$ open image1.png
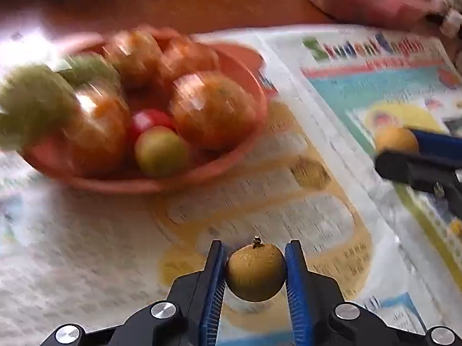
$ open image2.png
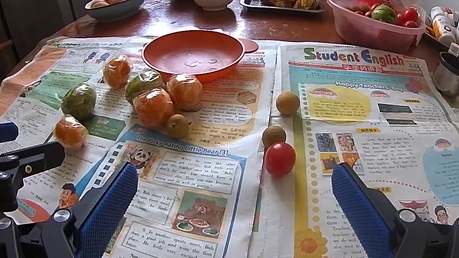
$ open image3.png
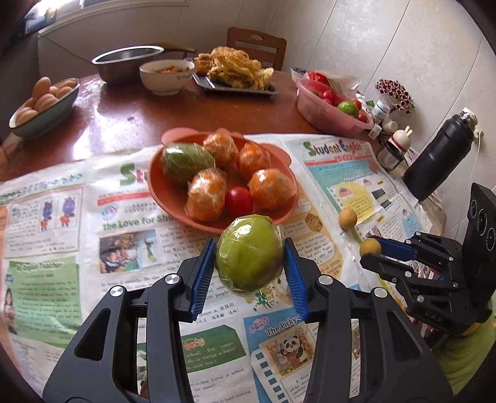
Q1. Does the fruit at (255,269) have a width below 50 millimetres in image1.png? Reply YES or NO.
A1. YES

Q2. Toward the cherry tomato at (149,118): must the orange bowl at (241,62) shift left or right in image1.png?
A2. left

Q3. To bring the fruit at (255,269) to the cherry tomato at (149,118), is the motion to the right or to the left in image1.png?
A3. left

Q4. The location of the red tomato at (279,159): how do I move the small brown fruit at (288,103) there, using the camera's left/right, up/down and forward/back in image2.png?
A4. left: 20 millimetres, down: 46 millimetres, back: 60 millimetres

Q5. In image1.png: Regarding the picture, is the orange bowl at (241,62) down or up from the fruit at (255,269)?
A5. up

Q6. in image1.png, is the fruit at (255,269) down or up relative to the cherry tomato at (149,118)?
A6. down

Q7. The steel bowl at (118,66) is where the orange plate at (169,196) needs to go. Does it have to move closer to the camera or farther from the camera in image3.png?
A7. farther

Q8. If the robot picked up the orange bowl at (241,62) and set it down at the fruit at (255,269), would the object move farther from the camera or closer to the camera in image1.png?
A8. closer

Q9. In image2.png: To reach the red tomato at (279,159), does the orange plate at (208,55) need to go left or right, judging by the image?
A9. right

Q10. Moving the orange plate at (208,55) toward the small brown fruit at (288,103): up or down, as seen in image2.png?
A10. down

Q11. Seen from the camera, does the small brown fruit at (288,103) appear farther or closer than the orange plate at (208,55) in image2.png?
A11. closer

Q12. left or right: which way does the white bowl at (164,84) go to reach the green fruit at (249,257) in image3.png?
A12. right

